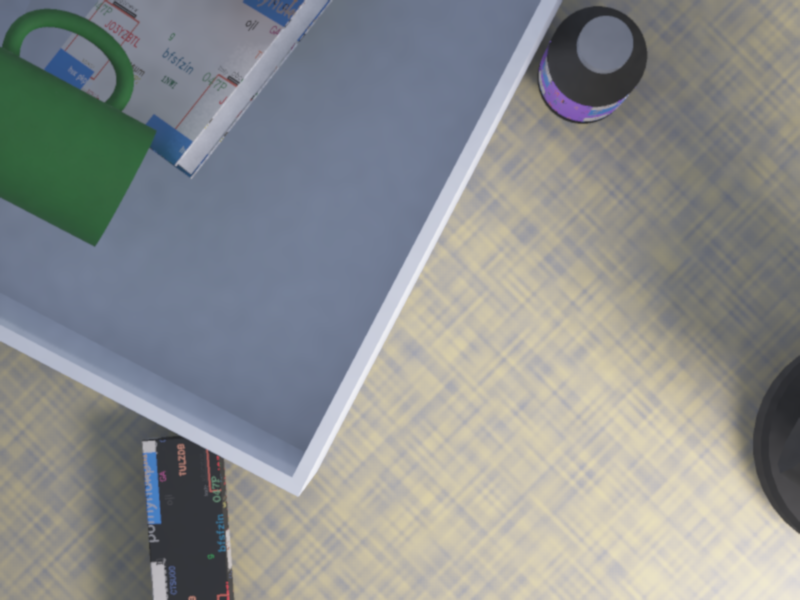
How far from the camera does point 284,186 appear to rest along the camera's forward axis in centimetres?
120.4

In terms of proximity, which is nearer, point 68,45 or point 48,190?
point 48,190

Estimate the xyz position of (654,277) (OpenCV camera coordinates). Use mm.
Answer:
(158, -14, 1205)

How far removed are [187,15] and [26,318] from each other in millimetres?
196

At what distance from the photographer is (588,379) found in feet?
3.95

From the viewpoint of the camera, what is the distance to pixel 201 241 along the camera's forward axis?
3.947 ft

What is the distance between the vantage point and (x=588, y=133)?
120.8cm

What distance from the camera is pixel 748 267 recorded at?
1.21 metres

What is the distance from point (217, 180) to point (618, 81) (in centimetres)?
26.4

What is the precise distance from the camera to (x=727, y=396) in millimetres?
1203

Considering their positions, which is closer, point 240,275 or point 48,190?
point 48,190

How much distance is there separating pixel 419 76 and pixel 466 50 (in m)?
0.03

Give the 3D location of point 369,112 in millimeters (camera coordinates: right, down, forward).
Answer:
(-19, -116, 1205)

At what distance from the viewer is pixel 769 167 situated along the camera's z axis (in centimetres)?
120.7

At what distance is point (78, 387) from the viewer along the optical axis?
47.38 inches

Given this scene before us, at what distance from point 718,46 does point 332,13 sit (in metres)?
0.24

